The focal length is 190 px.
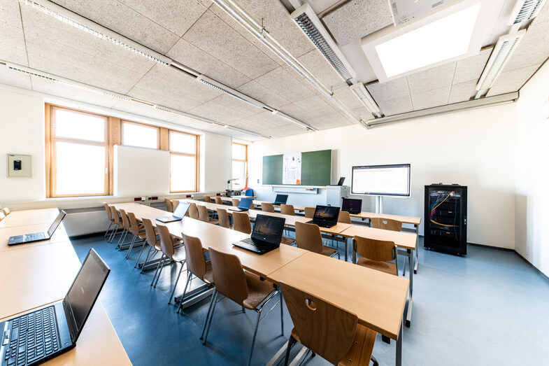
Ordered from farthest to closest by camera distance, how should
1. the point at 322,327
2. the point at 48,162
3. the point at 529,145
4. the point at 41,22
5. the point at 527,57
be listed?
the point at 48,162, the point at 529,145, the point at 527,57, the point at 41,22, the point at 322,327

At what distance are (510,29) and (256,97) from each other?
3656mm

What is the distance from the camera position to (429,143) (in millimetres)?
4738

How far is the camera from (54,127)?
14.8 ft

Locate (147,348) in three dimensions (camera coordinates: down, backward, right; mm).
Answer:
(1427, -1656, -1096)

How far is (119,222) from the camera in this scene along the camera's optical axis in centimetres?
409

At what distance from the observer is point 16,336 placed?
2.49ft

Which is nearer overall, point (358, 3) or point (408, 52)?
point (358, 3)

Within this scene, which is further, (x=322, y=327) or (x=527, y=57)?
(x=527, y=57)

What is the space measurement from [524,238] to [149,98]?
25.5ft

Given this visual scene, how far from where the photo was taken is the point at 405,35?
7.32 ft

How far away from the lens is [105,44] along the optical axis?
2551 mm

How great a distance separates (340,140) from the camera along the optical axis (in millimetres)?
6207

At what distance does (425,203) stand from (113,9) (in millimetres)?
5839

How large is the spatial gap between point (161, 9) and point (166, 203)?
5035mm

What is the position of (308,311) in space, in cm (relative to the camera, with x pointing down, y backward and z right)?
(70, -105, 18)

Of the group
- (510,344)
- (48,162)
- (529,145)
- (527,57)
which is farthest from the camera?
(48,162)

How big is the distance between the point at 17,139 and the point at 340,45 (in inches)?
245

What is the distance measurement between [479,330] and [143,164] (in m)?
7.12

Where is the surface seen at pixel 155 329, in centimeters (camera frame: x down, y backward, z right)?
(142, -186, -115)

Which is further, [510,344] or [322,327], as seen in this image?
[510,344]

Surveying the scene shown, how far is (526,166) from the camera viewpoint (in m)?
3.38

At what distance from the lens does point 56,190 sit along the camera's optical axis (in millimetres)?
4547
